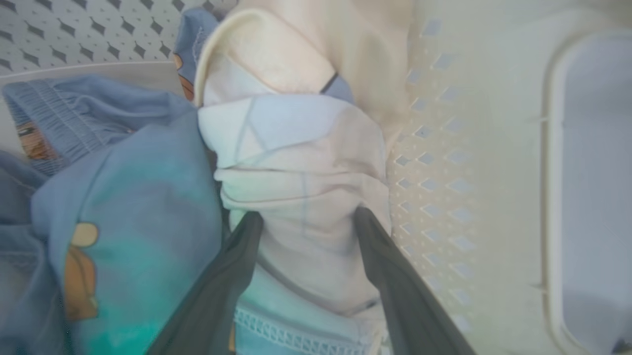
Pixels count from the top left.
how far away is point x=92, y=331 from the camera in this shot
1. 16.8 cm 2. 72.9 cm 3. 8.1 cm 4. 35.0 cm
3
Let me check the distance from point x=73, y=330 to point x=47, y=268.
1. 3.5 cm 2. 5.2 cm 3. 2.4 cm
3
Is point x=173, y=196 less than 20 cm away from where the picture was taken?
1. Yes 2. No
1
